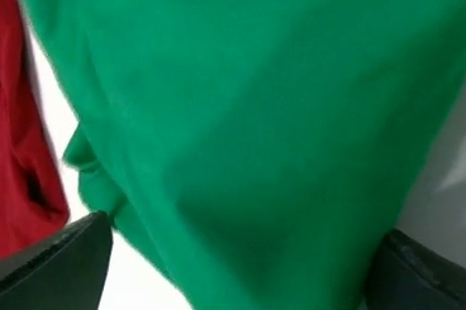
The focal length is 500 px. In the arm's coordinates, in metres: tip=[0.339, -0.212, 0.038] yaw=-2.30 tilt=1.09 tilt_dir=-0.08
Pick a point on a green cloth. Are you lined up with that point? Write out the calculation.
Green cloth: pixel (260, 28)
Spot straight below the gripper: (234, 224)
Error right in the image ≈ 0.010 m
Error up in the image ≈ 0.056 m
Image right, in the arm's axes = (cos(yaw), sin(yaw)) = (cos(-2.30), sin(-2.30)) = (-0.666, -0.746)
Image up, in the arm's axes = (-sin(yaw), cos(yaw)) = (0.746, -0.666)
Move = error right * image right + error up * image up = 0.010 * (-0.666, -0.746) + 0.056 * (0.746, -0.666) = (0.035, -0.045) m
Goal = tip + move = (0.339, -0.212) + (0.035, -0.045) = (0.374, -0.257) m
Distance to move = sqrt(0.035^2 + (-0.045)^2) = 0.057 m
Lined up (within 0.02 m)? 0.057 >= 0.02, so no
